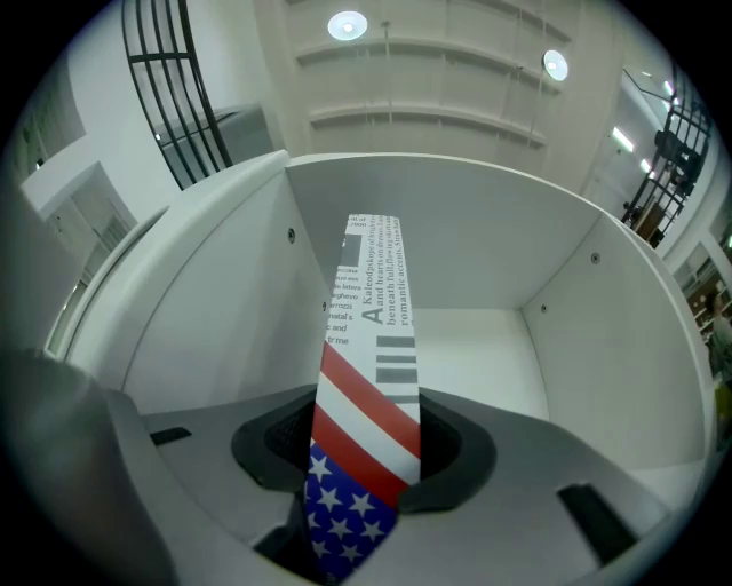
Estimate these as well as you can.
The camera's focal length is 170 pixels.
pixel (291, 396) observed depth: 7 cm
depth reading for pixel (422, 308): 31 cm
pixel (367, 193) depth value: 15 cm
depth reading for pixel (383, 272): 10 cm
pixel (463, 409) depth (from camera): 6 cm
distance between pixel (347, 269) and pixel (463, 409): 9 cm
